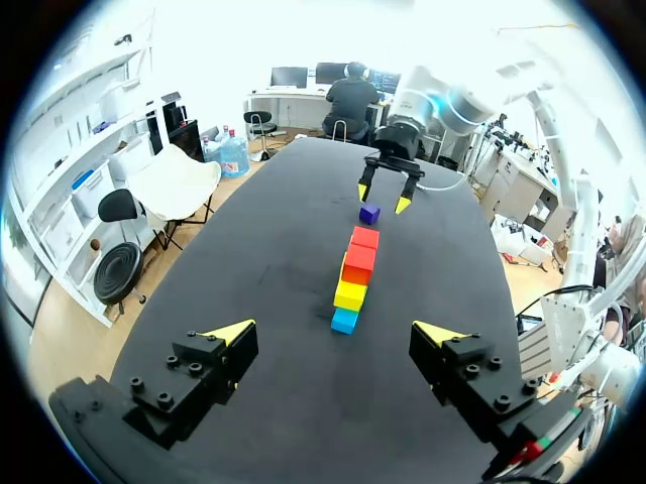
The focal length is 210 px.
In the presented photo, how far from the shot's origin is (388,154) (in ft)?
1.321

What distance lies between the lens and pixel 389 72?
1.932 metres

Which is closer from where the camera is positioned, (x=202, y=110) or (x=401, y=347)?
(x=401, y=347)

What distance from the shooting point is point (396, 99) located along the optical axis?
1.234ft

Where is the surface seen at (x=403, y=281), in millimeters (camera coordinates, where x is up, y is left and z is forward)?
(-61, -121, 350)

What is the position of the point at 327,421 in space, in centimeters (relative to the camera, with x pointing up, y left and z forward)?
(-21.5, 0.6, 19.5)

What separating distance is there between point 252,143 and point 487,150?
3.044m

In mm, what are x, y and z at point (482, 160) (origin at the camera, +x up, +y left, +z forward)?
(1058, -1851, 1983)

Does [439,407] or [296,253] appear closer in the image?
[439,407]

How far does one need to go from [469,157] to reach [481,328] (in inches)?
110.45

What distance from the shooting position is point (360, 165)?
62.7cm

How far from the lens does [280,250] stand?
0.372 meters

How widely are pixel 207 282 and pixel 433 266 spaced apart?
0.411 meters

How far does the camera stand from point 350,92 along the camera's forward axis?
5.133 feet

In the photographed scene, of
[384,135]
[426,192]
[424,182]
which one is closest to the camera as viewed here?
[384,135]

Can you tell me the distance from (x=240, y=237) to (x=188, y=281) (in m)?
0.134

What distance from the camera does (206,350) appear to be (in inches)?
2.37

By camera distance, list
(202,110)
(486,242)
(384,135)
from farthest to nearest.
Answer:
(202,110) > (486,242) > (384,135)

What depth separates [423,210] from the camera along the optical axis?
1.639 feet

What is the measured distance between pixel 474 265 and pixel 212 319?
50.9cm

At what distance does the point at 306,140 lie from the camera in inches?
29.50

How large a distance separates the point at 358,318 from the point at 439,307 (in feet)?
0.473

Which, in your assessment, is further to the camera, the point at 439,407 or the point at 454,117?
the point at 454,117
